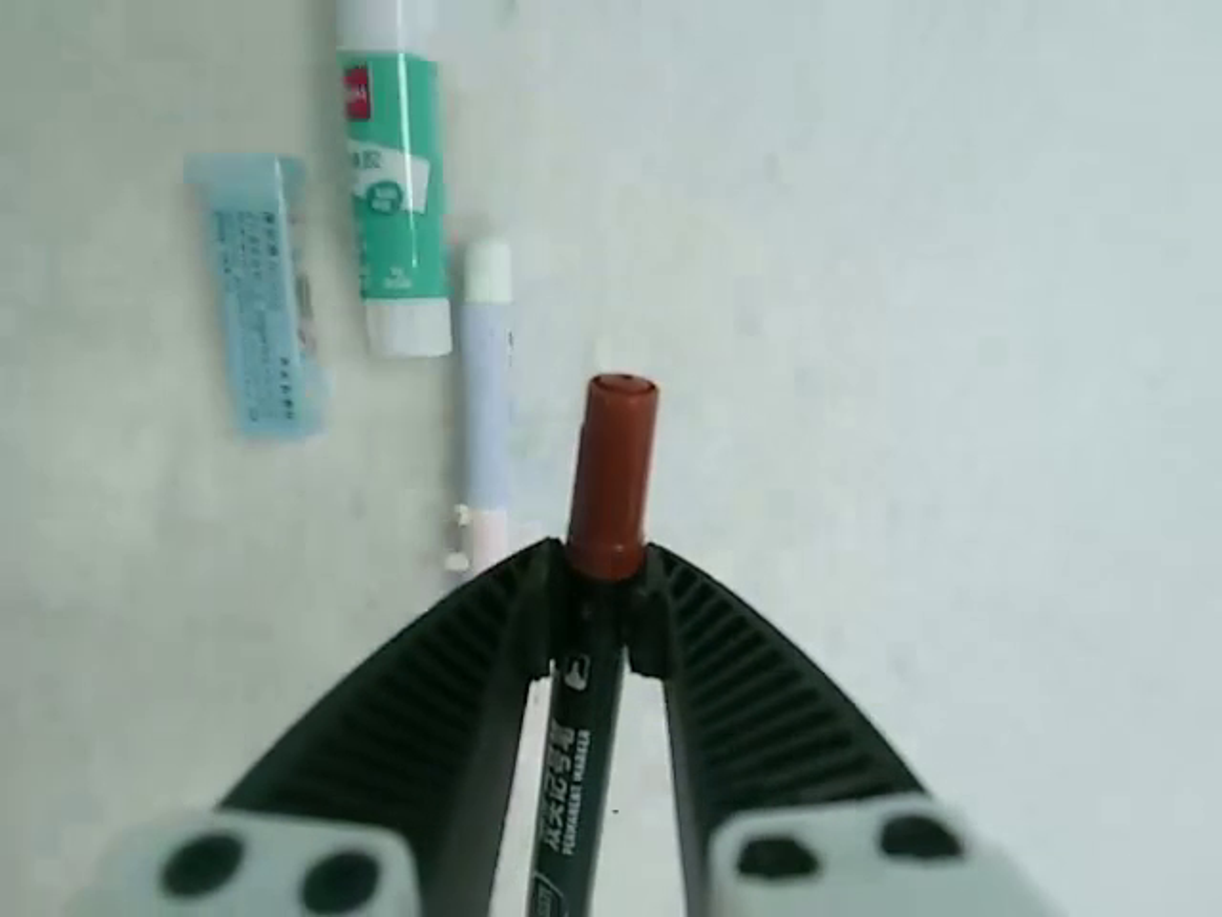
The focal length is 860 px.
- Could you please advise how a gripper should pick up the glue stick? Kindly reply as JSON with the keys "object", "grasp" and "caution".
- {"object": "glue stick", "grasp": "Close the jaws across the middle of the cylindrical body, at right angles to its length.", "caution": "Avoid pulling on the ends, as a cap could come off, and grip firmly enough that the smooth round body does not roll or slip."}
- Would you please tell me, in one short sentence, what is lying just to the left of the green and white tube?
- A light blue packet with printed text is lying just to its left.
- I need the length of the brown cap at (615, 469).
- 3.2 centimeters
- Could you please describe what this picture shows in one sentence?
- A black gripper holds a dark permanent marker with a reddish-brown cap above a pale surface, where a green and white glue stick, a pale lavender pen and a light blue packet with printed text are lying.
- width of the brown cap at (615, 469)?
- 1.1 centimeters
